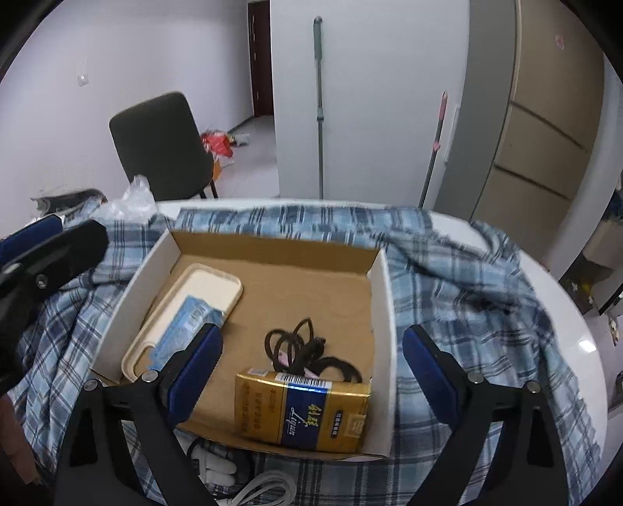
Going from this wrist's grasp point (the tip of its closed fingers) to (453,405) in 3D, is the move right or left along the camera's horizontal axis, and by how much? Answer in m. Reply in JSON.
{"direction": "right", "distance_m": 0.046}

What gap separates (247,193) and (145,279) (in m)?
1.701

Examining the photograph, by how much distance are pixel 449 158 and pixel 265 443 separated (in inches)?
53.85

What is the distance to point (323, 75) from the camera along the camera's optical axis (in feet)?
2.939

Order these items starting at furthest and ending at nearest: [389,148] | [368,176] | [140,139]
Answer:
1. [368,176]
2. [389,148]
3. [140,139]

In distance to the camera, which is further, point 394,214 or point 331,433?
point 394,214

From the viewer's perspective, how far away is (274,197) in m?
1.729

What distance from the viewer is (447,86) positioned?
78.2 centimetres

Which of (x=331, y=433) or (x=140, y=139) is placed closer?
(x=331, y=433)

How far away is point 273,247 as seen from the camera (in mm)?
243

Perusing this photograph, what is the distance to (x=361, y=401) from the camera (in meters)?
0.127

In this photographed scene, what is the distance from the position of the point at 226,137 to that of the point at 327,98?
157.2 cm

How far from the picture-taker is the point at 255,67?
2797 millimetres

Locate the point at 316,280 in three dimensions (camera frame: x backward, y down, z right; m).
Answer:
(-0.247, 0.021, 0.006)

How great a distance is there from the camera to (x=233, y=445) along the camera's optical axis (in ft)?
0.355

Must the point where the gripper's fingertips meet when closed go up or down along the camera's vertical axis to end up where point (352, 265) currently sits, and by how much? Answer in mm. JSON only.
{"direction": "up", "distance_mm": 31}

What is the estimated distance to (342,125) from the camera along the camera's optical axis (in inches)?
42.07

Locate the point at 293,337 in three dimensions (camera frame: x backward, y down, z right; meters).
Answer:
(-0.182, 0.061, -0.014)

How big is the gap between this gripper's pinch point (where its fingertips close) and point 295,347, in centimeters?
5.8

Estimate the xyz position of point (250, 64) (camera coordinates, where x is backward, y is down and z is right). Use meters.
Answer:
(-2.759, -3.088, -0.952)

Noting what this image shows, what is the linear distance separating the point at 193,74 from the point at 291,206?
8.756 ft

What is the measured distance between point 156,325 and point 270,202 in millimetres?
239

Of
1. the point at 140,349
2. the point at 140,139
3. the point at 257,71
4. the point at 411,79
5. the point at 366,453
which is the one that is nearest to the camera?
the point at 366,453

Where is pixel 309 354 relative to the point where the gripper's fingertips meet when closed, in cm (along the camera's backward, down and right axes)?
(-4.4, 3.6, -0.2)

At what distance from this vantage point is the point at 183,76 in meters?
1.626

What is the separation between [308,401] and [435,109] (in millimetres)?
1284

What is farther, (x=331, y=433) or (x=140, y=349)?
(x=140, y=349)
